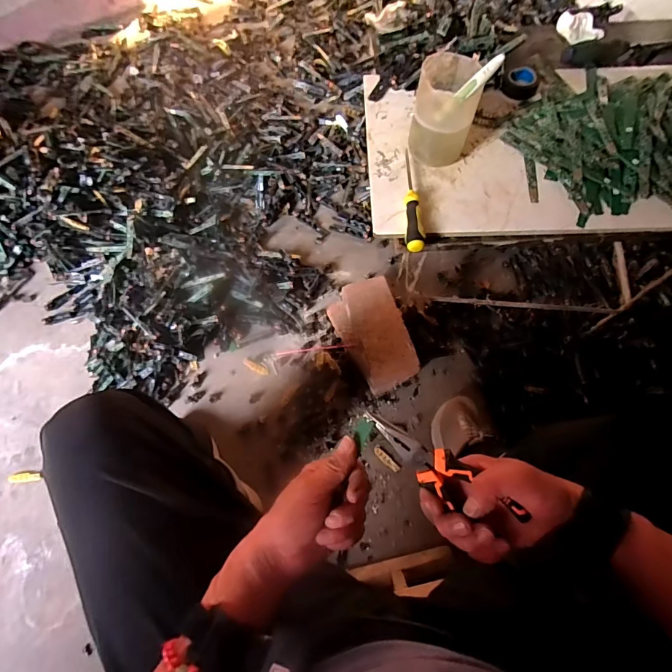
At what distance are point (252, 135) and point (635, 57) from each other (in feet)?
2.729

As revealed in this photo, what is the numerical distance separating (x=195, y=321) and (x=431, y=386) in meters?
0.526

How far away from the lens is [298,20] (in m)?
1.260

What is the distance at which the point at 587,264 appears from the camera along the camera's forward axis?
920 millimetres

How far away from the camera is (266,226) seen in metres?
1.025

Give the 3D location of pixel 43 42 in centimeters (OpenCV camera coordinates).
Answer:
(-84.0, -84.2, 117.4)

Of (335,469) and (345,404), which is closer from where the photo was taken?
(335,469)

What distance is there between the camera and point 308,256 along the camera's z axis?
1.013 meters

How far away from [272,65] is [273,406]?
3.302 ft

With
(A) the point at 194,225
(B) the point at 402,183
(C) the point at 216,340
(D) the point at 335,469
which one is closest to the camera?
(D) the point at 335,469

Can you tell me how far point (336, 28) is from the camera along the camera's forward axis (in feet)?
4.008

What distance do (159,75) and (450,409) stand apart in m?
1.215

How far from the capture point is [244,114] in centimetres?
111.8

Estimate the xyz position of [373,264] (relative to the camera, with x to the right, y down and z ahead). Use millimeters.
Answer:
(91, -175, 996)

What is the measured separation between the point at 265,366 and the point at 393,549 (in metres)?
0.442

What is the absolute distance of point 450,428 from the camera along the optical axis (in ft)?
2.538

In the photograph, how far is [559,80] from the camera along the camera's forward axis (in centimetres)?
59.2

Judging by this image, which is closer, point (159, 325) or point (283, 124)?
point (159, 325)

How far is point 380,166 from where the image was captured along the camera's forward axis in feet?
1.788

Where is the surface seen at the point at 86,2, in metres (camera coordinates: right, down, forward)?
(-0.737, -0.985, 1.209)

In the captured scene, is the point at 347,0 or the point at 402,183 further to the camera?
the point at 347,0

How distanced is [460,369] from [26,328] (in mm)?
968

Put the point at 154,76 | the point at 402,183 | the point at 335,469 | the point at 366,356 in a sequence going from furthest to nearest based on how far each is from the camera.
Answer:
1. the point at 154,76
2. the point at 366,356
3. the point at 402,183
4. the point at 335,469
